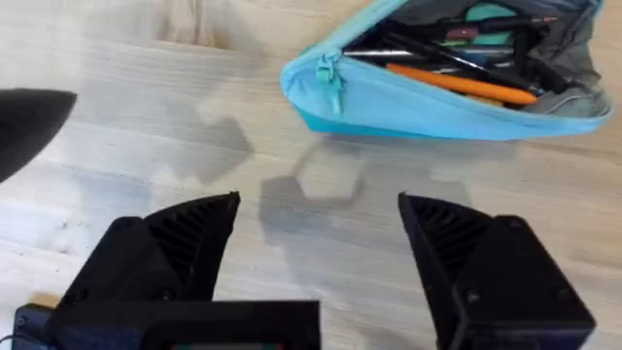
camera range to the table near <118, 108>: 0.355 meters
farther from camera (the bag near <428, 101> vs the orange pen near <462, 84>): the orange pen
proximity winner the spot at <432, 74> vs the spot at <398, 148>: the spot at <432, 74>
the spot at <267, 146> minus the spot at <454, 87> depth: 0.066 meters
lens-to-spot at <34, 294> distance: 0.374 meters
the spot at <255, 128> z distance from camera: 0.339 meters
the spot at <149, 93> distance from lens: 0.350 meters
